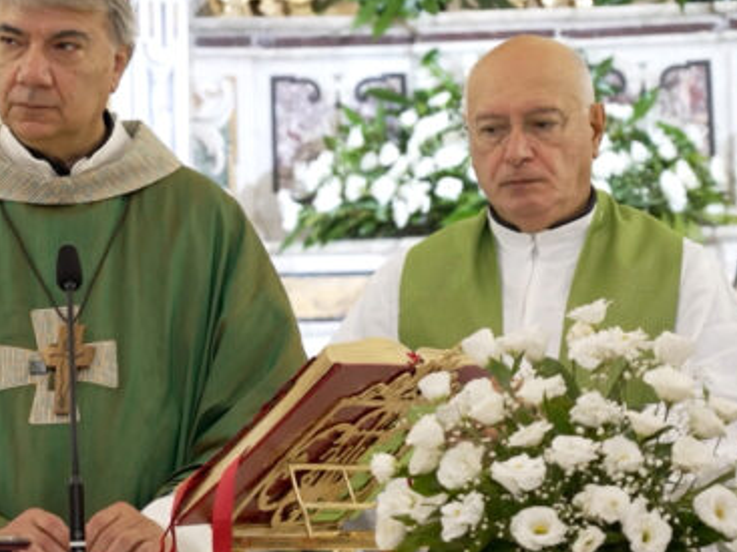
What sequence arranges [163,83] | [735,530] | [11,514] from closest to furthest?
[735,530]
[11,514]
[163,83]

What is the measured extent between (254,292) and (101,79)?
18.2 inches

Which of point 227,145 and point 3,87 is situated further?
point 227,145

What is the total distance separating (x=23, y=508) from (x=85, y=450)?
14cm

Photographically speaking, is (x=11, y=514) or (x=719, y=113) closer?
(x=11, y=514)

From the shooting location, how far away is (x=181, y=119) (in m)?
6.92

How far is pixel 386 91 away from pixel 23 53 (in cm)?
324

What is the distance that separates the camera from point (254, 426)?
3326 mm

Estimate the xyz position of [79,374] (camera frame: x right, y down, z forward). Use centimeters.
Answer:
(-50, 17, 406)

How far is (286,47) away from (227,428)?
135 inches

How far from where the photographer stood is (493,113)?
4435 millimetres

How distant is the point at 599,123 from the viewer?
460cm

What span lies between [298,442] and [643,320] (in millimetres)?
1313

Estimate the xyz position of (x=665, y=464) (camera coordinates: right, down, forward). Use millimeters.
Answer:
(394, 250, 3126)

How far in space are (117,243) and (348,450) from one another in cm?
89

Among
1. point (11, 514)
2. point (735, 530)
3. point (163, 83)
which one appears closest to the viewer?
point (735, 530)

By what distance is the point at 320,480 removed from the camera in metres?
3.44

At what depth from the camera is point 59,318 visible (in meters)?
4.09

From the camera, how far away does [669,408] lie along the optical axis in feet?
10.6

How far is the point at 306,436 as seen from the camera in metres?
3.33

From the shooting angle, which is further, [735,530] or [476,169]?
[476,169]

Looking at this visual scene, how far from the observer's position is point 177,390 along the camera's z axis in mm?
4115

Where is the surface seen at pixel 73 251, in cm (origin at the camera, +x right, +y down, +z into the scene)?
(-44, -4, 348)
